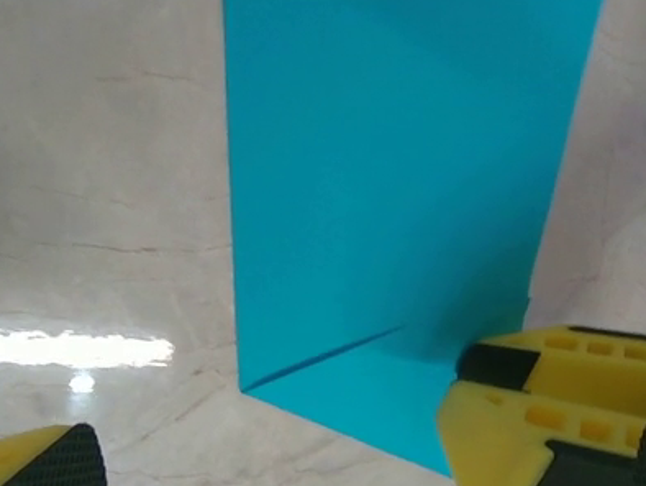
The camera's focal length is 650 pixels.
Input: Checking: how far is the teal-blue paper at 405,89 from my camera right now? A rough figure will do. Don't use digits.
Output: fifteen centimetres
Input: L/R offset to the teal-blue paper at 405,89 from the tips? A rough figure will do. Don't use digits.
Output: one centimetre to the right
